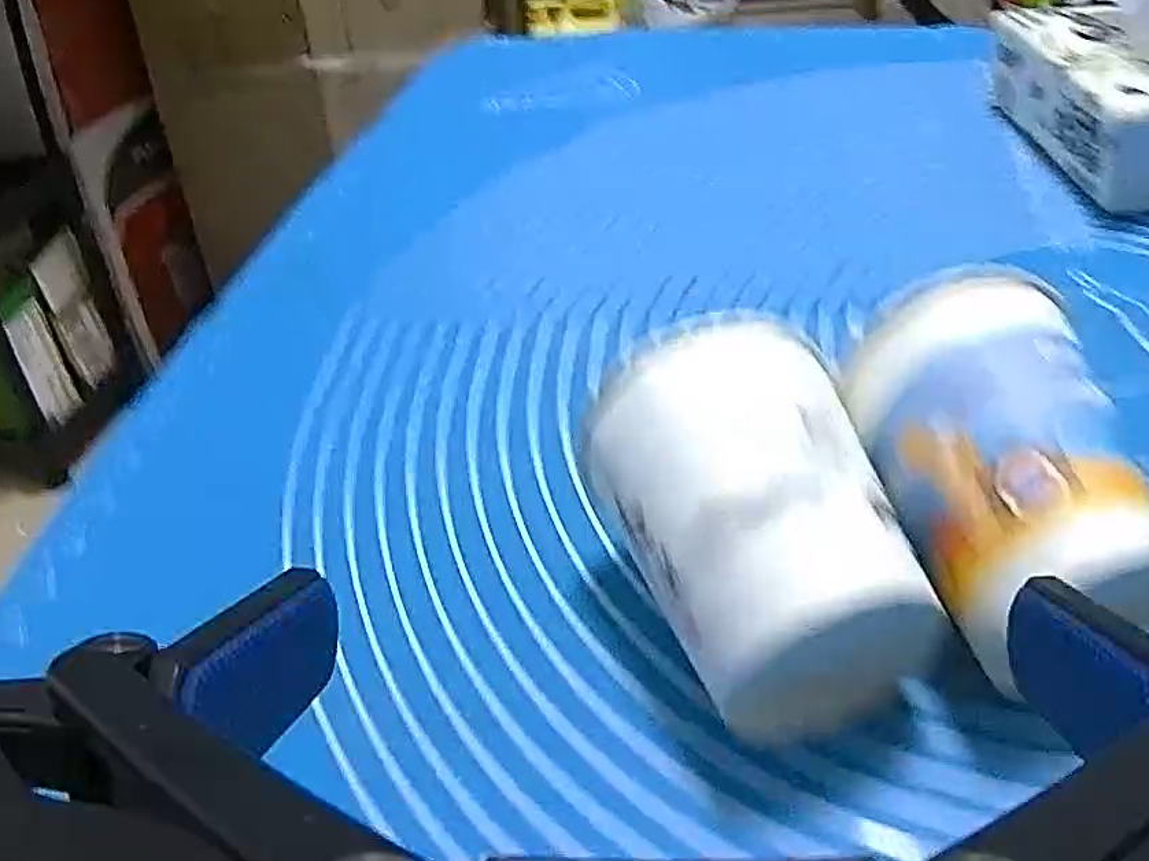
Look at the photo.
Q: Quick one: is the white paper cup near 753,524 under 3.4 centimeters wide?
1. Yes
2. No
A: 2
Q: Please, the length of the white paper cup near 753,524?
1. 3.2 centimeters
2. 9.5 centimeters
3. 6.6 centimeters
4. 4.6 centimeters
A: 2
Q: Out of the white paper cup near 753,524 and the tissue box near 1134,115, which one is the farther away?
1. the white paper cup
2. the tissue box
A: 2
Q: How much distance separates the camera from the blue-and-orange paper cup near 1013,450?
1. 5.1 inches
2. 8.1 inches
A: 2
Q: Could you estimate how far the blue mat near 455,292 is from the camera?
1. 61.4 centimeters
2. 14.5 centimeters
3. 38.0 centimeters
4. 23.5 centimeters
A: 3
